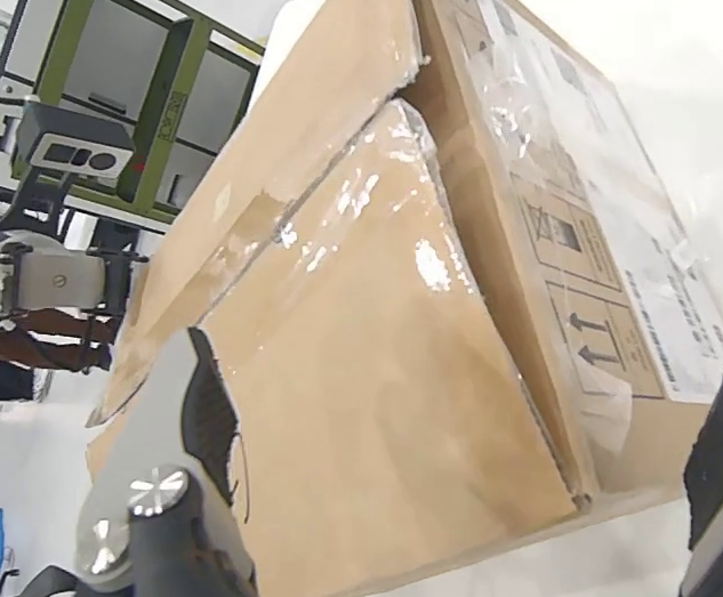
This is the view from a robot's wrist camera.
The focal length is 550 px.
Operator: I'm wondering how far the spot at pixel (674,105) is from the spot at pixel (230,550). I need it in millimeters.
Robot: ~295 millimeters
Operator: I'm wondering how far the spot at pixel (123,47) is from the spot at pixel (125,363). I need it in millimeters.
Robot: ~1779 millimeters
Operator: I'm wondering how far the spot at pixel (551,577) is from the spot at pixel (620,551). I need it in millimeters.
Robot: ~48 millimeters
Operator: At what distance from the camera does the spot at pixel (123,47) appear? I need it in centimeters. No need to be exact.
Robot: ~188 centimeters
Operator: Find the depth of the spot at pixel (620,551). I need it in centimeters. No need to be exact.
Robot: ~25 centimeters
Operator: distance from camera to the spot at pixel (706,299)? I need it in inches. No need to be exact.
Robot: ~9 inches
